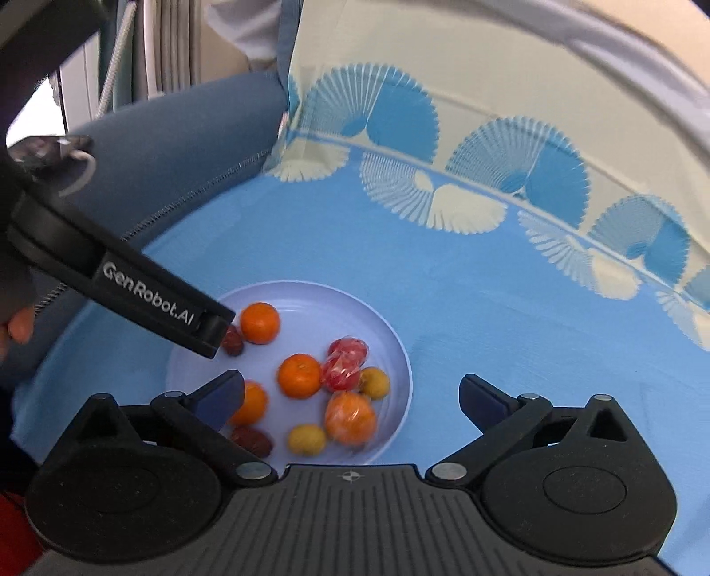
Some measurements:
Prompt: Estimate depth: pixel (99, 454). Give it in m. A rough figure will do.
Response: 0.05 m

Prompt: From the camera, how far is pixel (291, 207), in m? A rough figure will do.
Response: 0.48 m

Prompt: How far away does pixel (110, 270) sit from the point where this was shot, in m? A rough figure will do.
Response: 0.07 m

